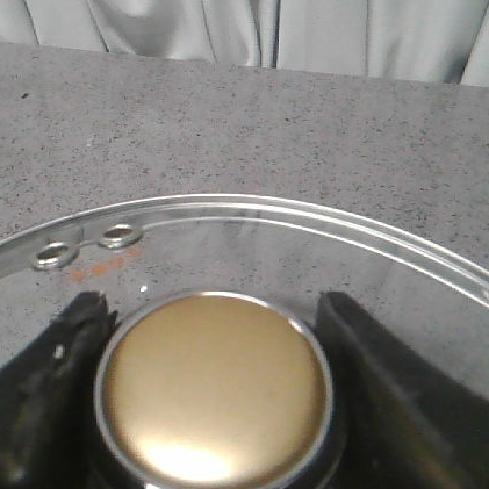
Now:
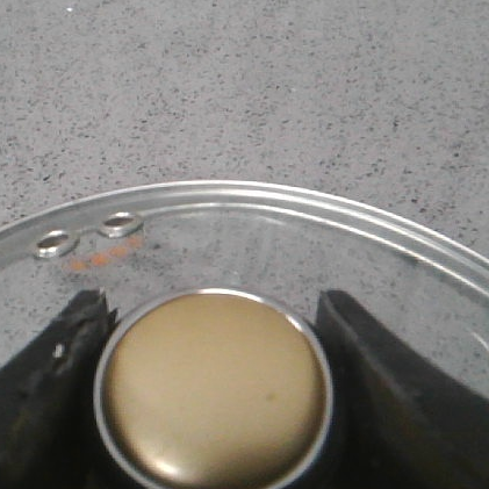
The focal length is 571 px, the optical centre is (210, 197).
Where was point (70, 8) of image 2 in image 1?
[88, 144]
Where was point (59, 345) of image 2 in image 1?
on the gripper
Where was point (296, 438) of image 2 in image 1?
moved
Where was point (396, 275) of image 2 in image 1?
hidden
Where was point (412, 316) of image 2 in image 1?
hidden
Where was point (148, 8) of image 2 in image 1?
[148, 140]
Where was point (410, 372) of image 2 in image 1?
on the gripper
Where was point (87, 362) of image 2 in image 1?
on the gripper
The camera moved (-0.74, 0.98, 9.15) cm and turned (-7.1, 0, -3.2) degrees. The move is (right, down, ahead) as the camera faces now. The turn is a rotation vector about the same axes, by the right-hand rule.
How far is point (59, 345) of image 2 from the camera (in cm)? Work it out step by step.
Same point in image 1: it moves with the camera, so can't triangulate
Estimated depth: about 9.2 cm
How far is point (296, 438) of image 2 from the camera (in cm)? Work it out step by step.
Same point in image 1: it moved, so can't triangulate
Estimated depth: about 8.7 cm
